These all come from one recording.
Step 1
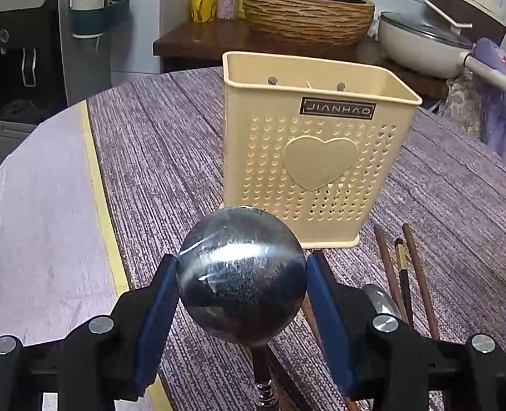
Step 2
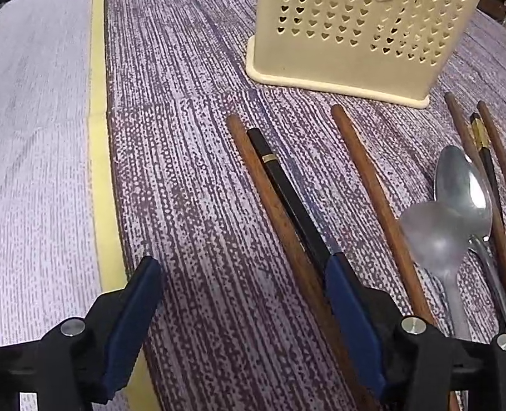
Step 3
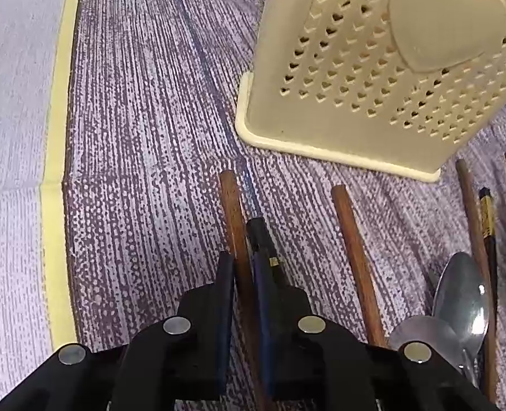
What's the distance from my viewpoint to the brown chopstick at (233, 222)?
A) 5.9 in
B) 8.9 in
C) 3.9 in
A

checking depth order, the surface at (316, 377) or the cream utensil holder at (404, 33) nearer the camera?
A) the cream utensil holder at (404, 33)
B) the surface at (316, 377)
B

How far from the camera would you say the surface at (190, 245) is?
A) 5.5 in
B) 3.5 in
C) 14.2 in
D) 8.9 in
A

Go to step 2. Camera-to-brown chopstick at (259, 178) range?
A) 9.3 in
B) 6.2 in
B

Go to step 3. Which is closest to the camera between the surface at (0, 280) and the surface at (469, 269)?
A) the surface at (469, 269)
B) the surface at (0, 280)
B

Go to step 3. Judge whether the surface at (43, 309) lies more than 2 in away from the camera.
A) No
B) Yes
B

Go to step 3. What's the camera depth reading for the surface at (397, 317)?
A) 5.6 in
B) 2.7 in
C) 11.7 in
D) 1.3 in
A

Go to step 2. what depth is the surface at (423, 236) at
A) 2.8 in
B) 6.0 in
B

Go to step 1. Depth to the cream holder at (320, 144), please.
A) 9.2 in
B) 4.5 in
A

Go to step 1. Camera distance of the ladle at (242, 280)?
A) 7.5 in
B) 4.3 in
B

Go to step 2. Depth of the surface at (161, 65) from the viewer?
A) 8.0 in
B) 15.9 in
A

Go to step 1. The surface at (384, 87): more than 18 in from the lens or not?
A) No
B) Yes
A

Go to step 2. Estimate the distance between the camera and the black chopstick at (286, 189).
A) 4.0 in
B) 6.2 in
B

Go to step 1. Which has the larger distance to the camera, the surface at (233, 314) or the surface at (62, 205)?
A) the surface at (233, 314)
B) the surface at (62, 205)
B

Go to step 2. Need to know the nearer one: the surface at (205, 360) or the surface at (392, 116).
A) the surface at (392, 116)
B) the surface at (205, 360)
B

